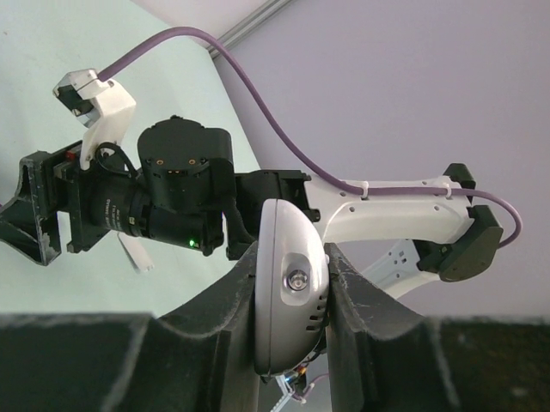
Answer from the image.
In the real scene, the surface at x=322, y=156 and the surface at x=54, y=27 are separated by 59.8 centimetres, point to point.
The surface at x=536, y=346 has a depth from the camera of 3.1 centimetres.
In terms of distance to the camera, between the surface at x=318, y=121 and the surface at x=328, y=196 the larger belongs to the surface at x=318, y=121.
